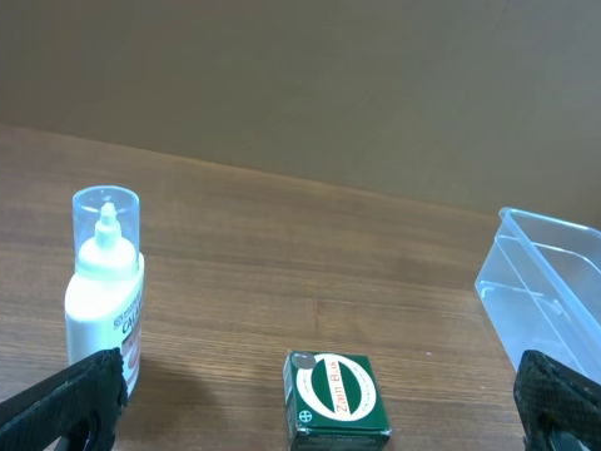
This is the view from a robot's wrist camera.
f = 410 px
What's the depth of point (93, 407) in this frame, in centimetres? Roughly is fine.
9 centimetres
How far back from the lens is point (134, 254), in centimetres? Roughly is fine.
22 centimetres
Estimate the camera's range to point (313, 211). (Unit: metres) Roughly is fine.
0.54 metres
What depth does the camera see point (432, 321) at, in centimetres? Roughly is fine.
40 centimetres
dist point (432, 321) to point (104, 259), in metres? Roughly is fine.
0.31 metres
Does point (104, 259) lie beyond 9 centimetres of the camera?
yes
